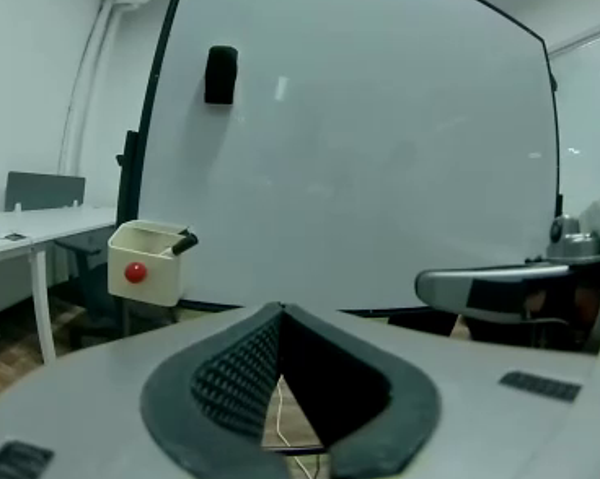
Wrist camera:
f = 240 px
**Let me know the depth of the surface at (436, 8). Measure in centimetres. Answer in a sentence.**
Its depth is about 42.0 cm.

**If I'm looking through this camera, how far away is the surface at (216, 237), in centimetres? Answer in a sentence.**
The camera is 44.0 cm from the surface at (216, 237).

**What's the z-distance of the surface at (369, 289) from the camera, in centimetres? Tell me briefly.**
Approximately 52.1 cm.

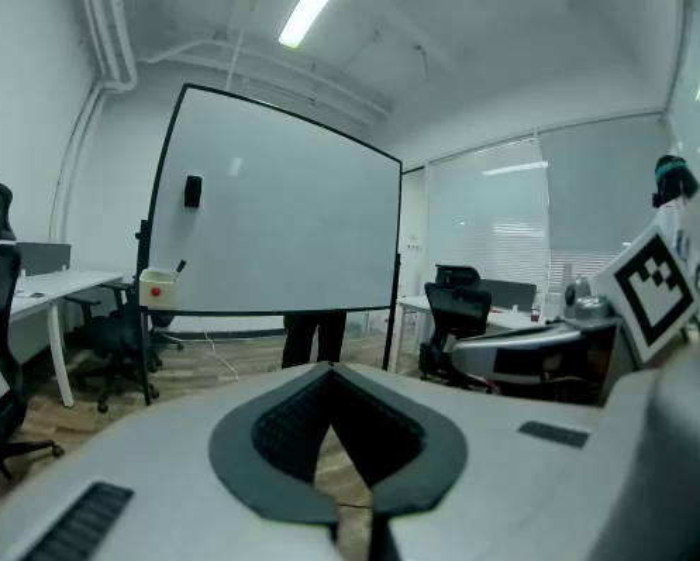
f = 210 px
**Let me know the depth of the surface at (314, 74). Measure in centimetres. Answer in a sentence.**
Its depth is about 198.4 cm.

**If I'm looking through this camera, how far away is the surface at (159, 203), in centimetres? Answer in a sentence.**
The camera is 53.7 cm from the surface at (159, 203).

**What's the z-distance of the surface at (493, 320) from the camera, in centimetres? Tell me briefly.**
Approximately 153.4 cm.

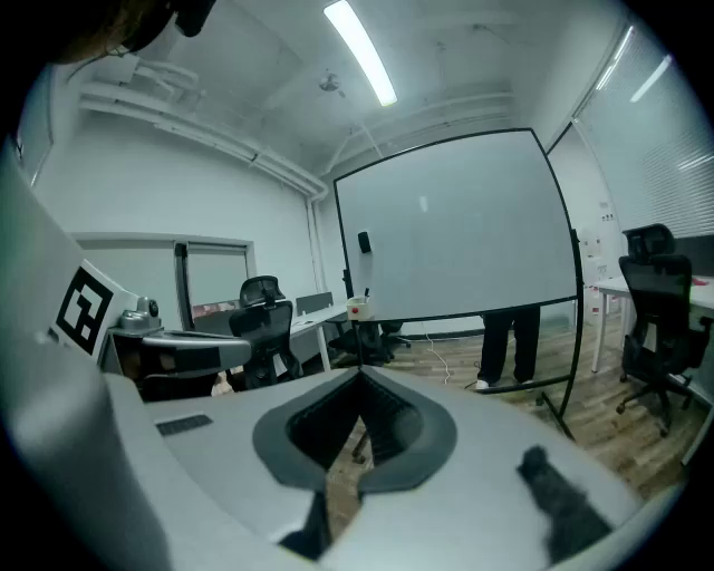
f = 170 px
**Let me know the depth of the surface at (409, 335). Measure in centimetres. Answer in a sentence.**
Its depth is about 264.4 cm.

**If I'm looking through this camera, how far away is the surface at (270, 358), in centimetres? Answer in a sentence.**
The camera is 108.5 cm from the surface at (270, 358).

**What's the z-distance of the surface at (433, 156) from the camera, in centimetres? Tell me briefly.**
Approximately 70.0 cm.

